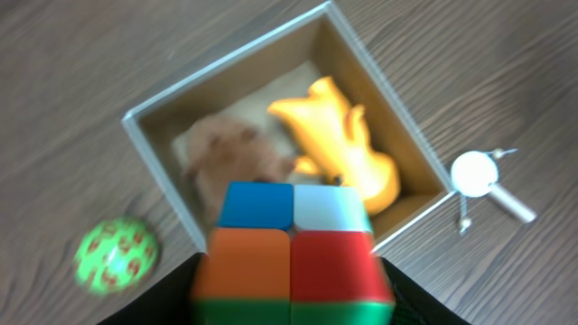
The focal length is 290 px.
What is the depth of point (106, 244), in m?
0.244
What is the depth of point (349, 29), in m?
0.348
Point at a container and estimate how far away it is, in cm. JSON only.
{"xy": [312, 49], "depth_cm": 30.9}
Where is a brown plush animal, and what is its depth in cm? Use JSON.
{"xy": [233, 154], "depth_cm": 21.5}
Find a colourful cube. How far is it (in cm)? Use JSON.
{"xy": [341, 296], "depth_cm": 6.6}
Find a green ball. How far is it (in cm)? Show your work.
Location: (117, 254)
Edge pixels: (93, 229), (135, 283)
Size in the image = sqrt((135 - 93)^2 + (283 - 229)^2) = 68 px
Real size: about 5.8 cm
Distance from the camera = focal length * real size / size in the image = 290 * 5.8 / 68 = 24.7 cm
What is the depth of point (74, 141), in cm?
31.1
